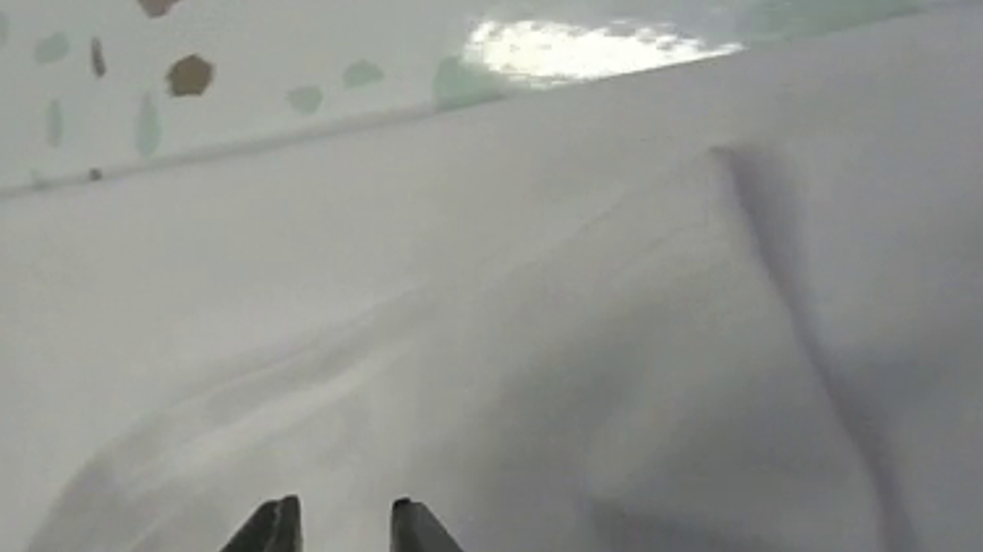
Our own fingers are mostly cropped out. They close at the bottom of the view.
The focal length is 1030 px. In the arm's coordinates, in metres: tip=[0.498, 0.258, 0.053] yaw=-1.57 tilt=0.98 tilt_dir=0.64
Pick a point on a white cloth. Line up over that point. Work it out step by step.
White cloth: at (788, 412)
Spot straight below the gripper: (487, 484)
Offset right in the picture ~ 0.050 m
Offset up in the picture ~ 0.018 m
Picture right, in the arm's axes = (cos(yaw), sin(yaw)) = (cos(-1.57), sin(-1.57)) = (0.001, -1.000)
Picture up, in the arm's axes = (-sin(yaw), cos(yaw)) = (1.000, 0.001)
Move = offset right * picture right + offset up * picture up = 0.050 * (0.001, -1.000) + 0.018 * (1.000, 0.001) = (0.018, -0.050) m
Goal = tip + move = (0.498, 0.258) + (0.018, -0.050) = (0.516, 0.208) m
Length of the move = sqrt(0.018**2 + (-0.050)**2) = 0.053 m
Lined up before moving (within 0.02 m)? 0.053 >= 0.02, so no
